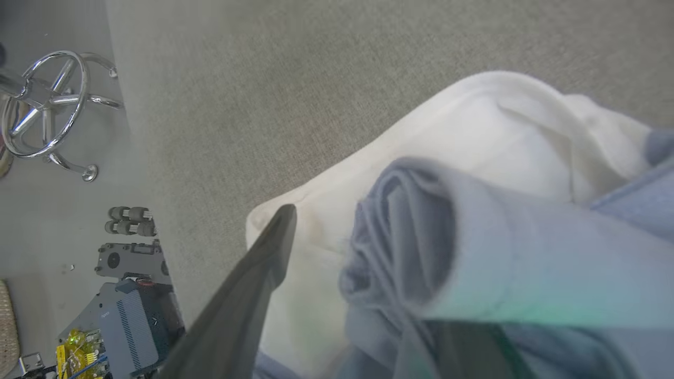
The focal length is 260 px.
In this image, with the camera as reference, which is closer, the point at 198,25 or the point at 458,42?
the point at 458,42

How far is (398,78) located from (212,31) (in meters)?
0.128

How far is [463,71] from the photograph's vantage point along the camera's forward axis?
4.89 inches

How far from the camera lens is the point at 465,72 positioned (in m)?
0.124

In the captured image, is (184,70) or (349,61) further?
(184,70)

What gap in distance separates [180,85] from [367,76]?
129 millimetres

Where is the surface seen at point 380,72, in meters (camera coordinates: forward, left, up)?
(0.134, -0.022, 0.060)

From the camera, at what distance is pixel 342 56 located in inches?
5.57

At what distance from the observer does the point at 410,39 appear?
5.27 inches

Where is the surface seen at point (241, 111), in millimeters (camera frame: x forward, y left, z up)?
(154, 57, 46)

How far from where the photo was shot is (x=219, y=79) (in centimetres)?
16.2

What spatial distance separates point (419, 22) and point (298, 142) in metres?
0.090

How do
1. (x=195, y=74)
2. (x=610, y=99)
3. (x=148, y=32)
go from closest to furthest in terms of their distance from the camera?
(x=610, y=99) → (x=195, y=74) → (x=148, y=32)

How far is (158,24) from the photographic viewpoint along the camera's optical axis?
0.624ft

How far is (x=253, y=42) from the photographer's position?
6.22 inches

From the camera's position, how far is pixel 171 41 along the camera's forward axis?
0.599 ft

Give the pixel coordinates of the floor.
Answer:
(37, 226)
